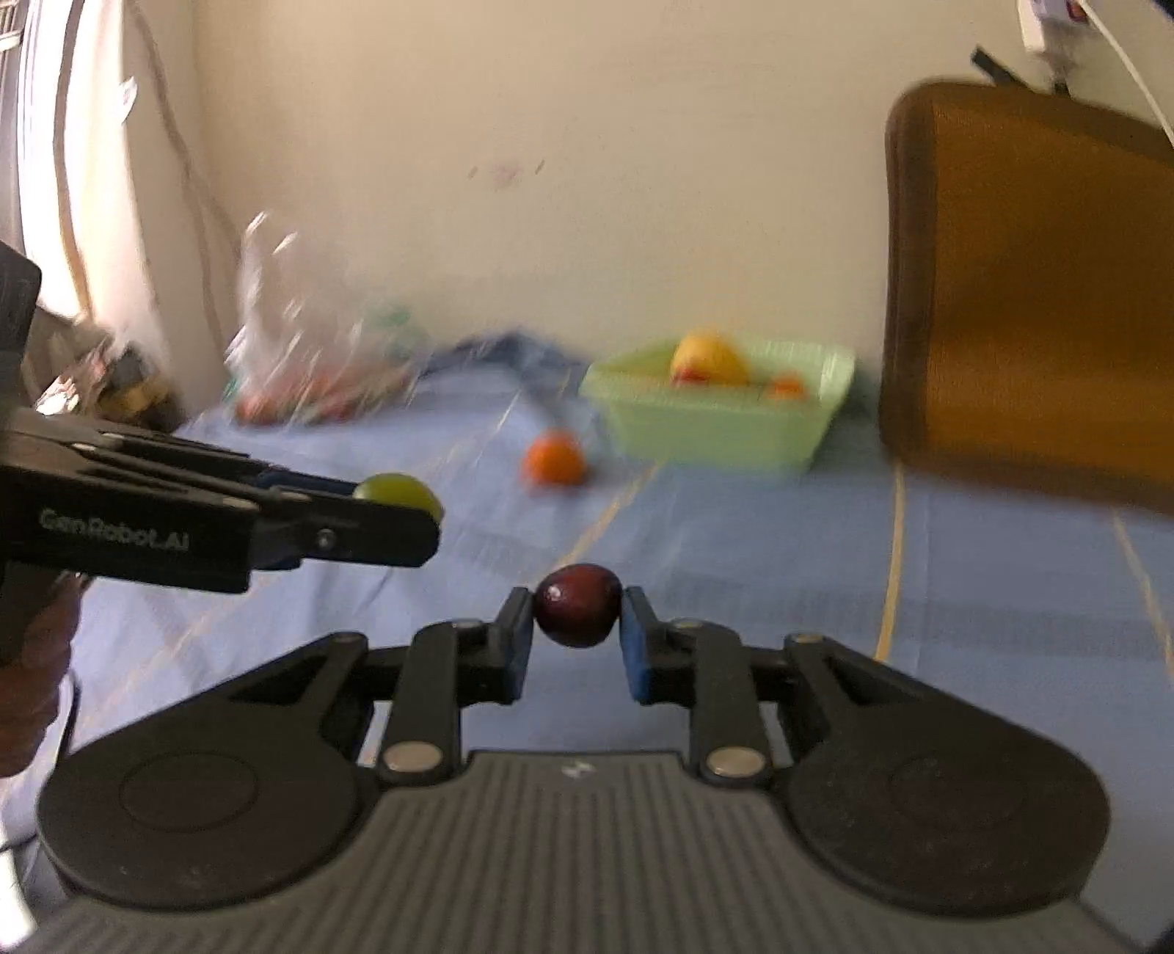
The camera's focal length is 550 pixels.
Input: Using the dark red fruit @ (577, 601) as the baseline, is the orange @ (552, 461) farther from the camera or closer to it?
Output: farther
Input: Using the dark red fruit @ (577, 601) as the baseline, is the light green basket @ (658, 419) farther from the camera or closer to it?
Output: farther
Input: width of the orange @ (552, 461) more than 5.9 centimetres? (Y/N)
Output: N
